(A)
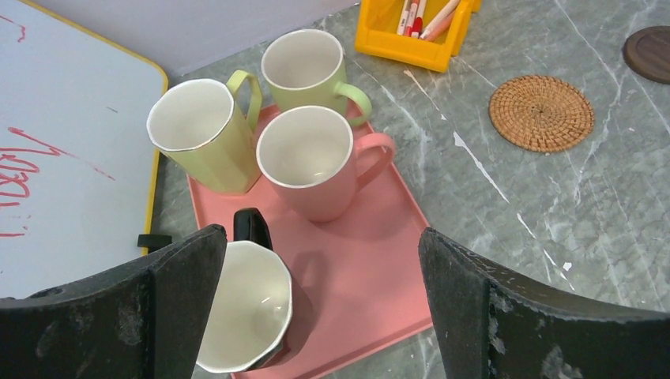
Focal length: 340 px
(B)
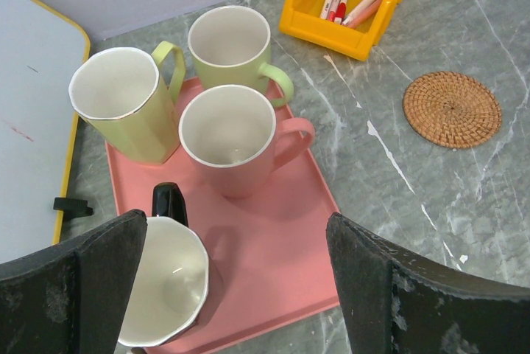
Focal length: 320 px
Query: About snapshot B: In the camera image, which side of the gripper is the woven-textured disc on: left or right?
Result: Right
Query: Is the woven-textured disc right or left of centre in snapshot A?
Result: Right
